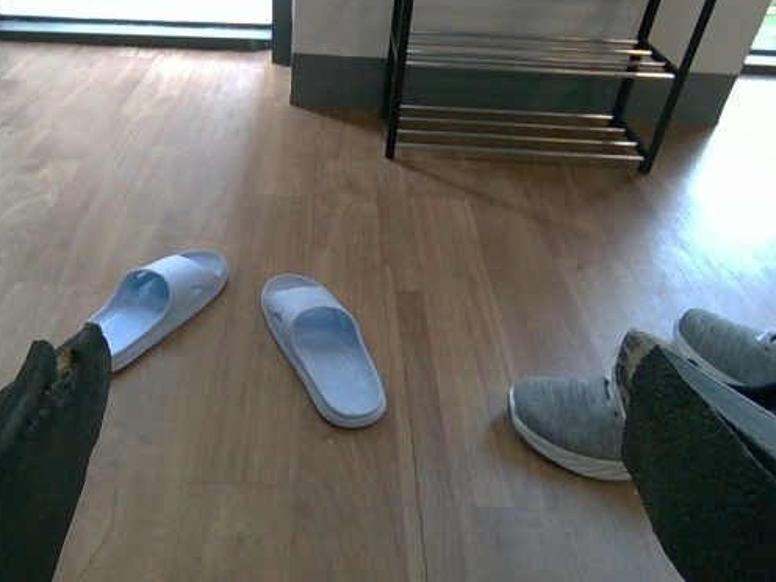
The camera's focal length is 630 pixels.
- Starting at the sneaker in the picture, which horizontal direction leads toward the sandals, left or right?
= left
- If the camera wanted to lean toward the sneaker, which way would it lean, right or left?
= right
